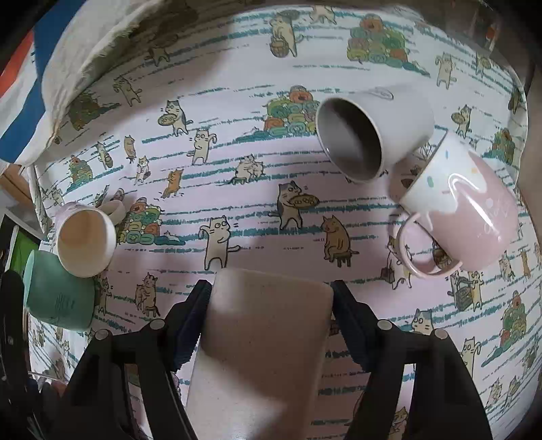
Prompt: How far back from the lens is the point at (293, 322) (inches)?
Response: roughly 3.3 in

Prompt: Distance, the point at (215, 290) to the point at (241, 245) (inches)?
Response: roughly 3.2 in

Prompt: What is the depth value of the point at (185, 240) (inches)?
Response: roughly 7.4 in

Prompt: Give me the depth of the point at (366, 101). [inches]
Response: roughly 4.9 in

